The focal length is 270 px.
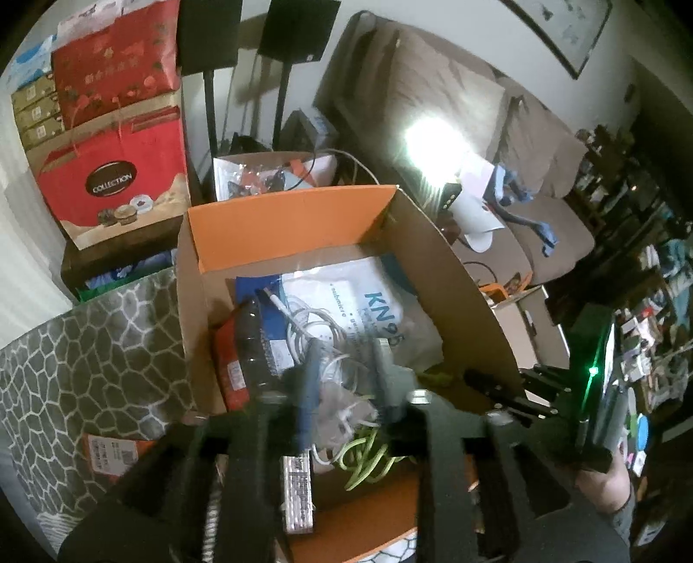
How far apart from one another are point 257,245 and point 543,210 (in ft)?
5.053

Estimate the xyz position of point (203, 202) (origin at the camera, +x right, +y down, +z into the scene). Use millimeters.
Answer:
(-345, -190, 576)

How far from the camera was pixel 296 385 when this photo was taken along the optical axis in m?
0.089

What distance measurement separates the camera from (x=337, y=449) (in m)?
0.207

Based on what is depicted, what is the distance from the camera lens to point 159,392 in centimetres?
19.6

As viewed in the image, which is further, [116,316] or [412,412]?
[116,316]

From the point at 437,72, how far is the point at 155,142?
805 millimetres

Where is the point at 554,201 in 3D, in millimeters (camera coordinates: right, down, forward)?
(1428, -529, 1343)

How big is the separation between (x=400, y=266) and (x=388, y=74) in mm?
691

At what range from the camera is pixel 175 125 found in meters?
0.349

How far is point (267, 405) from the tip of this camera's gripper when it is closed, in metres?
0.060

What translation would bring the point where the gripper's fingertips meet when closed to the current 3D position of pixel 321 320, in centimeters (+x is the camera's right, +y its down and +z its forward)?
(-2.3, 0.7, 14.3)

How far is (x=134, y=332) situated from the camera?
21.5cm

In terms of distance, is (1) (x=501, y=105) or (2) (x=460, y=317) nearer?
(2) (x=460, y=317)

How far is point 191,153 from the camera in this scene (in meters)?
0.783

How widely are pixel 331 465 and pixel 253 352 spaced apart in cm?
12.8

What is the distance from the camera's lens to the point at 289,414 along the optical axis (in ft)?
0.255

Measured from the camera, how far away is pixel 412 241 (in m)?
0.312

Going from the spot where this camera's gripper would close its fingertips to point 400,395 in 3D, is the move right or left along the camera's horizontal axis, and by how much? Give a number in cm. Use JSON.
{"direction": "right", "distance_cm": 2.0}

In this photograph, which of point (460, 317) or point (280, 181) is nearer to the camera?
point (460, 317)

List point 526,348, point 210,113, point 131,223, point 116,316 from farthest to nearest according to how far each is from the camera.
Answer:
point 210,113
point 131,223
point 526,348
point 116,316

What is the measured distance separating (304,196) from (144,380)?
248 millimetres

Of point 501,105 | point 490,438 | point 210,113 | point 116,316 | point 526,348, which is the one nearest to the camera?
point 490,438

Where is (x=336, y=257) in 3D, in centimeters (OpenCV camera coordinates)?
(-1.0, -2.8, 33.6)

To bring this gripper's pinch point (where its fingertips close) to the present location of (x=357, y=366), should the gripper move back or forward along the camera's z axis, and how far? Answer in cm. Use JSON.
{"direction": "forward", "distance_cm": 12.5}

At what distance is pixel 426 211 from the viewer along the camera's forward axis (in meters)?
0.478

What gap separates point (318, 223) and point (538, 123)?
1.392 meters
